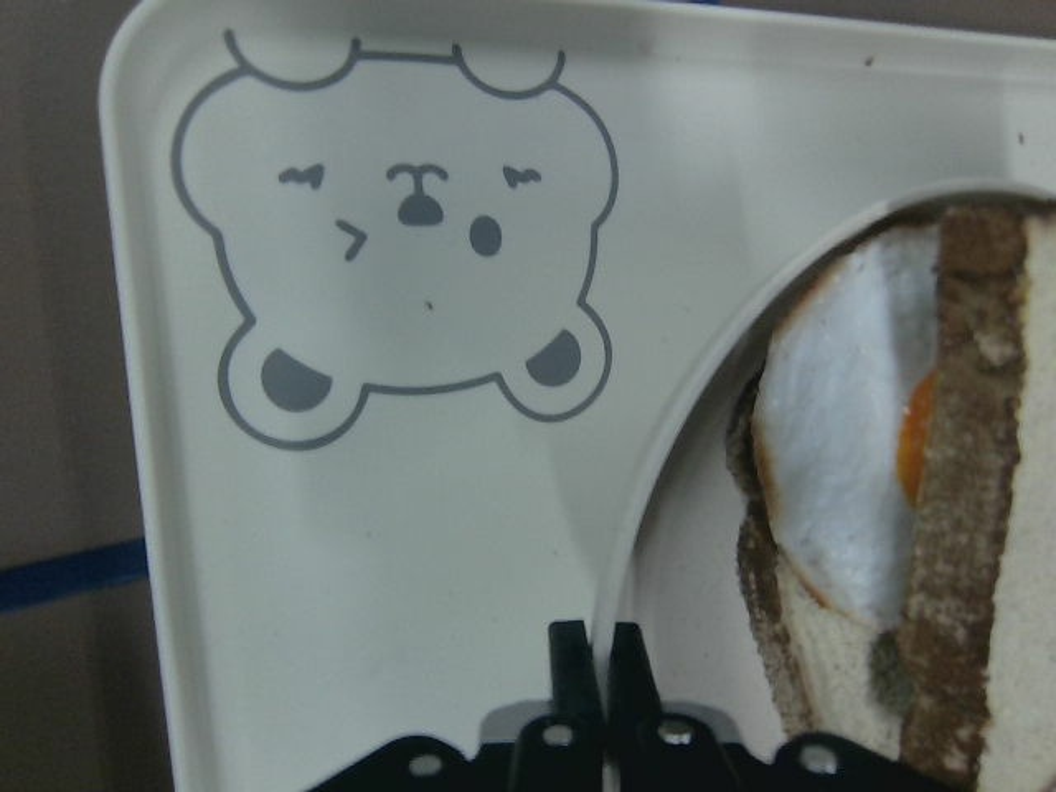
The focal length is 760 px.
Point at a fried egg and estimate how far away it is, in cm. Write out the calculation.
Pixel: (832, 444)
Opposite edges: (816, 594), (867, 241)
Span in the image = √((867 - 816)² + (594 - 241)²) = 357 px
Physical span ≈ 8.0 cm
Depth = focal length · physical span / span in the image = 760 · 8.0 / 357 = 17.0 cm
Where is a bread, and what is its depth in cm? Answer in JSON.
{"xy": [974, 495], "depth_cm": 15.6}
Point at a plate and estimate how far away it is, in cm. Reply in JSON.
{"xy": [685, 444], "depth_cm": 18.4}
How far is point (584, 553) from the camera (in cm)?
21.0
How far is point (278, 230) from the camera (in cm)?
18.2
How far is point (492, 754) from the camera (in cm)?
11.6
